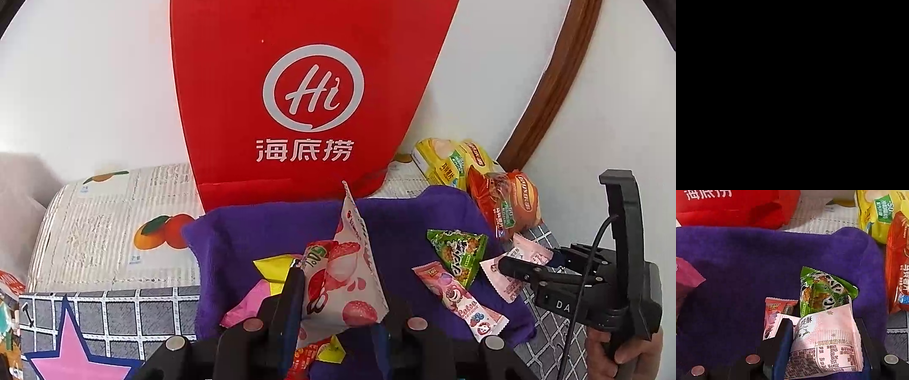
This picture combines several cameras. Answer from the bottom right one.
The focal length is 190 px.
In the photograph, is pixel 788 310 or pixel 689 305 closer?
pixel 788 310

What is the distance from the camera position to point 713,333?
0.213 meters

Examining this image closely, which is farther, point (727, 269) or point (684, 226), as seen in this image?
point (684, 226)

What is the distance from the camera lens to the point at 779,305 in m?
0.202

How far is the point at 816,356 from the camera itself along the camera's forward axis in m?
0.094

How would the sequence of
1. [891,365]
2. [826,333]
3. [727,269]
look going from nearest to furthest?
[891,365]
[826,333]
[727,269]

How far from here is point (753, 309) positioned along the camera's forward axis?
221 millimetres

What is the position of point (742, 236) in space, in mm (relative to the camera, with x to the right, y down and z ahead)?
(-71, -65, 246)

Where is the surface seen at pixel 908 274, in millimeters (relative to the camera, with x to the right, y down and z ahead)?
(122, -10, 171)

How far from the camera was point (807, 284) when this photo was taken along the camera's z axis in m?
0.180

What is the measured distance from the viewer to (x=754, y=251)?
24.8 cm

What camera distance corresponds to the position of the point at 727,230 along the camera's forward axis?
0.821ft

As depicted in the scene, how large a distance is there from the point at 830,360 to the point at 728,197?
9.35 inches

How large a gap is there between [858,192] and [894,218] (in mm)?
89

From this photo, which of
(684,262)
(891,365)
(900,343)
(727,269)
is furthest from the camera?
(727,269)

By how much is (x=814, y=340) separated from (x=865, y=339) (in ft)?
0.092

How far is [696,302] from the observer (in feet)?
0.775

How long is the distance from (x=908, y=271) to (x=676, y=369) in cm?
28.8

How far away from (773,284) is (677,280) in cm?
12.0

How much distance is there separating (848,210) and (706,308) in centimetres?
26.9

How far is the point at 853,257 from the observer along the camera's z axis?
20.4cm

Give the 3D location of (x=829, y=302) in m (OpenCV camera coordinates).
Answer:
(0.035, 0.016, 0.170)

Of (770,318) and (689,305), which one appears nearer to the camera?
(770,318)
